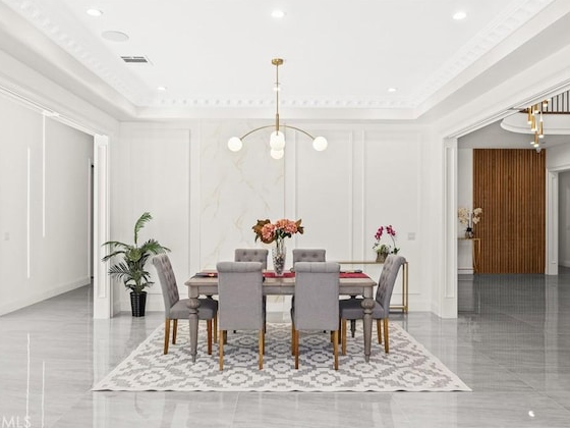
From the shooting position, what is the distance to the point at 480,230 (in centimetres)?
1136

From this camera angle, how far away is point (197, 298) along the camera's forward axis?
4.58 metres

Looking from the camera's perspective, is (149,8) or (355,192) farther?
(355,192)

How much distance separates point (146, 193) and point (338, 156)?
2.89 m

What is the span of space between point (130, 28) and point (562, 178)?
1208cm

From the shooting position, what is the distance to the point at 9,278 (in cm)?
686

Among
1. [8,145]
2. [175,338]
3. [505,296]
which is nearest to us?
[175,338]

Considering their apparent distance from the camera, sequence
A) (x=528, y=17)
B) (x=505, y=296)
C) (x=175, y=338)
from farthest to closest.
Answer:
(x=505, y=296), (x=175, y=338), (x=528, y=17)

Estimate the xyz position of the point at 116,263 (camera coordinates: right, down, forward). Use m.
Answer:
(-2.41, 0.71, 6.86)

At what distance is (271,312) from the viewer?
7042mm

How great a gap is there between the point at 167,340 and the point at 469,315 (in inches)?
167

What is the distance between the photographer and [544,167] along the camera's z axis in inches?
448

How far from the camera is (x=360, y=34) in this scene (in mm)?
4289

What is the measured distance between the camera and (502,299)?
26.3 ft

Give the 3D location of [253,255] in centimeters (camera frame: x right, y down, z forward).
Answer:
(-39, 52, 605)

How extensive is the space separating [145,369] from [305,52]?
3.33 meters

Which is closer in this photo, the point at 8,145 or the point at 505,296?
the point at 8,145

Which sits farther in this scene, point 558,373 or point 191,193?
point 191,193

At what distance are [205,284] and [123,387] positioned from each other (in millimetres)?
1122

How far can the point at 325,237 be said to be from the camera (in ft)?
23.5

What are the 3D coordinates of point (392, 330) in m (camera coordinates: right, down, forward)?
(1.29, 1.40, 5.81)

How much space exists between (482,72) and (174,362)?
393 centimetres

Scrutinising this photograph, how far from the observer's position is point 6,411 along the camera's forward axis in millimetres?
3321
